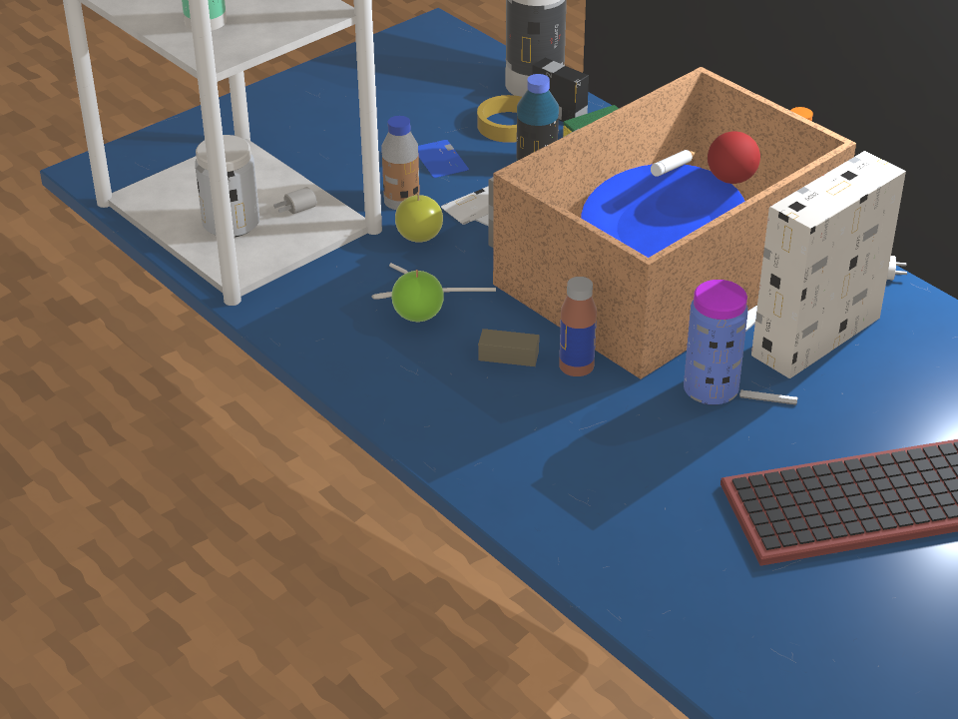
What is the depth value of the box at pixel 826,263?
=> 2.05 metres
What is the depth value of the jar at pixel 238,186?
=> 2.29 metres
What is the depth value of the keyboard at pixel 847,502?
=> 1.94 metres
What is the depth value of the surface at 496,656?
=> 2.86 metres
